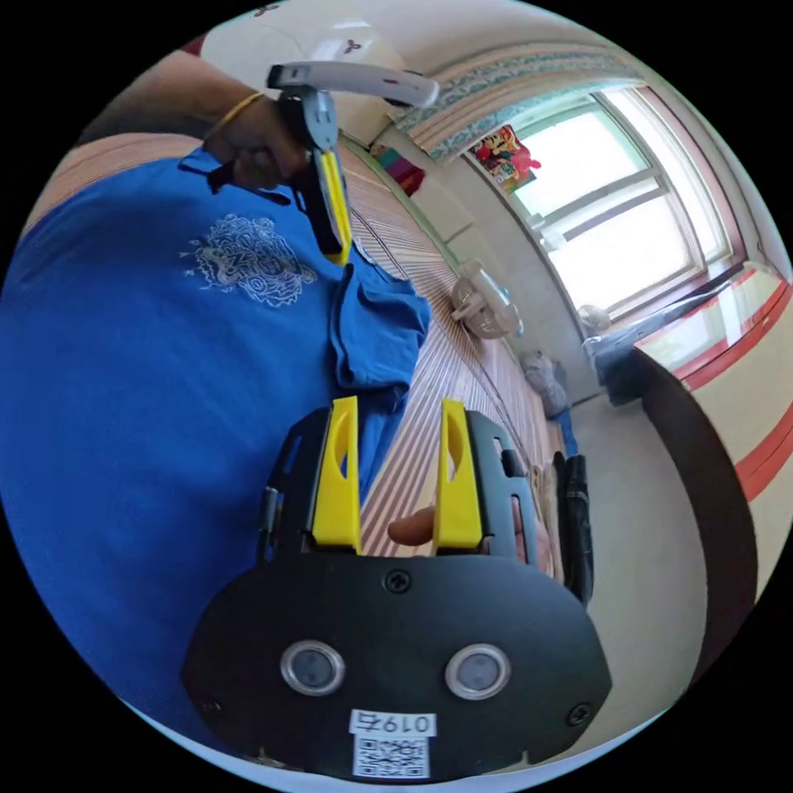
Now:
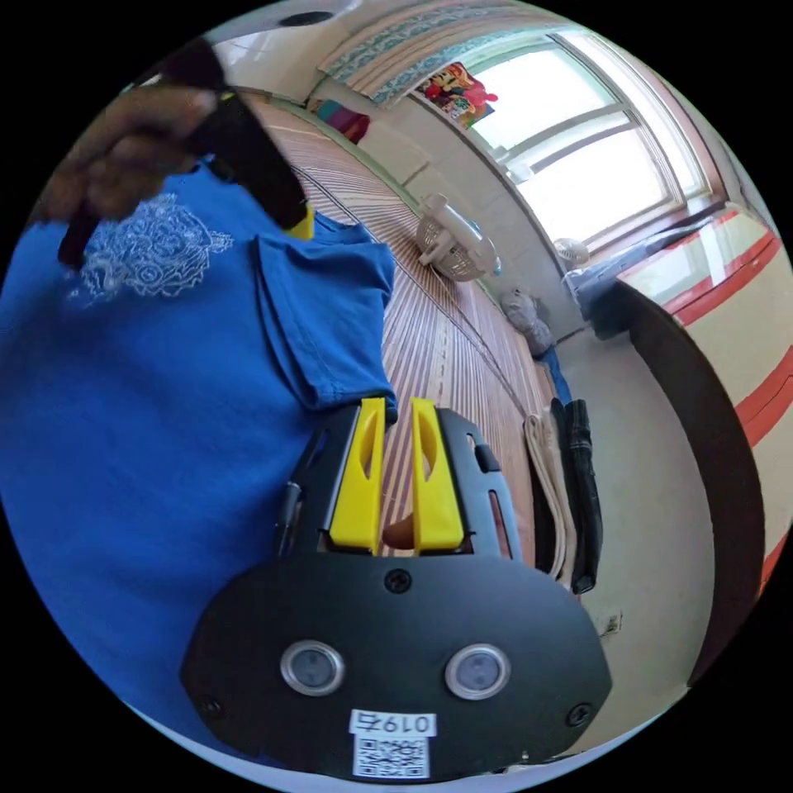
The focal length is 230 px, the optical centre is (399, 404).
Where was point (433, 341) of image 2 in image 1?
[454, 387]
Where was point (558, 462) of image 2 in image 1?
[554, 509]
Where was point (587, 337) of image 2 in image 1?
[601, 402]
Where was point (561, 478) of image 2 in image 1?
[555, 524]
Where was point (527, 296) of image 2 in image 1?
[547, 359]
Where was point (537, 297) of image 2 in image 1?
[557, 360]
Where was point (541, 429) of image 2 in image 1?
[542, 479]
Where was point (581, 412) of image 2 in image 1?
[580, 466]
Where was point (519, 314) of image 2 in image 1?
[537, 374]
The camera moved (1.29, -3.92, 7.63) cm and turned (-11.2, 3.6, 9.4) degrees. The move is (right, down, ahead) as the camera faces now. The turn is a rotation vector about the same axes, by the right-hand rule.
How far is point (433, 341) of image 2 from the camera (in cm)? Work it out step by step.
Match in image 1: (454, 387)
Lens distortion: small
Without the rotation = (454, 387) rotated by (11.2, -3.6, -9.4) degrees = (433, 333)
Shift in y = 333 - 341 = -8 px, too small to triangulate
Depth ≈ 45.6 cm
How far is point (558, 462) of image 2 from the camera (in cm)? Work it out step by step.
Match in image 1: (554, 509)
Lens distortion: too large to triangulate
Depth ≈ 53.6 cm
